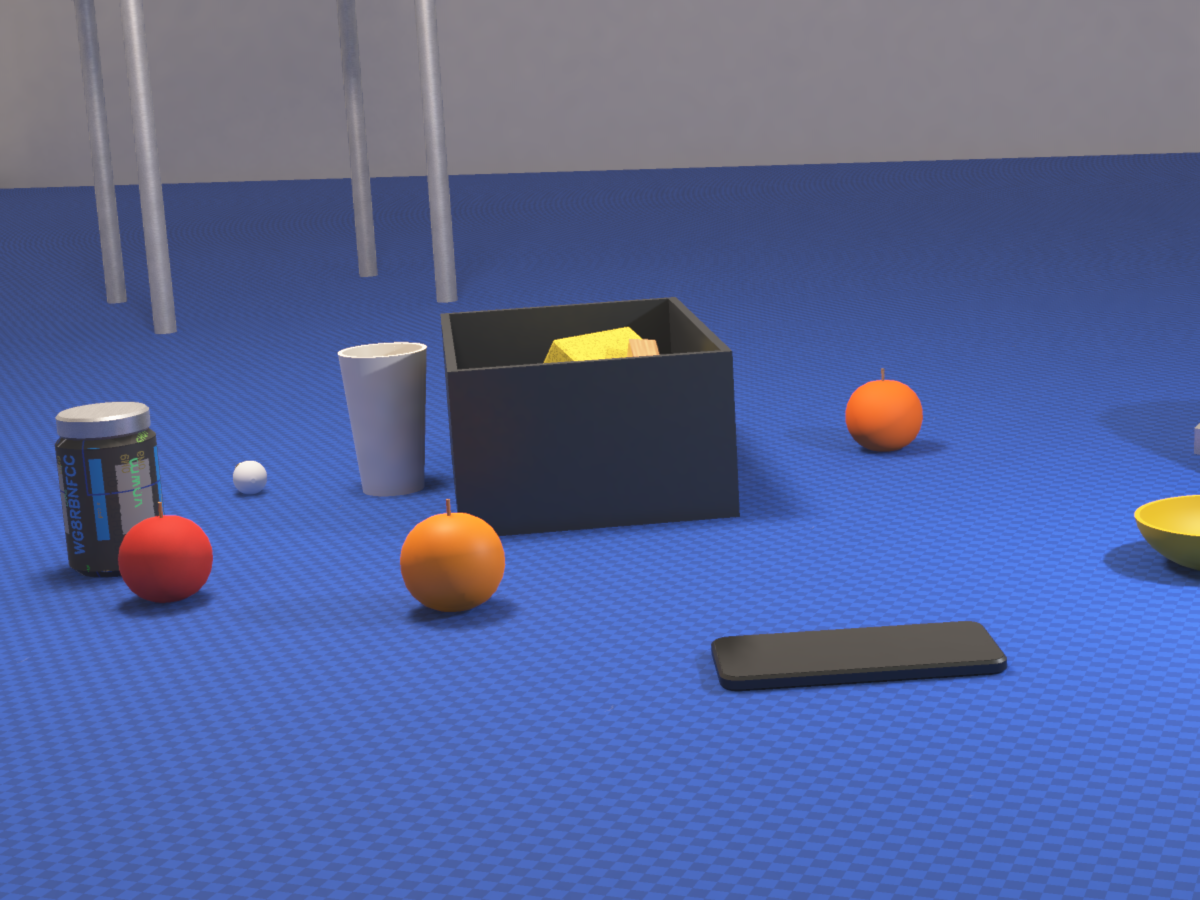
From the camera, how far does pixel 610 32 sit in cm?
486.7

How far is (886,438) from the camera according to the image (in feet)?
5.100

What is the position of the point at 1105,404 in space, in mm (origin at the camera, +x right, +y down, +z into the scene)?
(442, -40, 1713)

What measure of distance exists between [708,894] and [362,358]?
778mm

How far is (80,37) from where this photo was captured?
9.072ft

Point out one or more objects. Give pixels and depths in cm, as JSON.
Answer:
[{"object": "cup", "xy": [387, 414], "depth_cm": 150.8}, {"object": "phone", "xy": [856, 656], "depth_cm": 105.4}]

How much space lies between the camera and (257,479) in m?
1.549

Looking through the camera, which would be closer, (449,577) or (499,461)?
(449,577)

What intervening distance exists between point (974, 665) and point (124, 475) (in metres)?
0.600

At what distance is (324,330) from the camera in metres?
2.443

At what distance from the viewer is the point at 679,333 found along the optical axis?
1604 millimetres

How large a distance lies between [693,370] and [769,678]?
386 millimetres

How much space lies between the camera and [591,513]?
138.8 cm

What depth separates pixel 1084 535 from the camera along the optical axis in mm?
1297

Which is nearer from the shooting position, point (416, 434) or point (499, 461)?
point (499, 461)

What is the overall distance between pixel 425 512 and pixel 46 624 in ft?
1.069

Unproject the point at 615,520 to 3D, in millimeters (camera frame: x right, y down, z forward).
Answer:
(11, 50, 1391)

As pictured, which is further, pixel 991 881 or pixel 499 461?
pixel 499 461
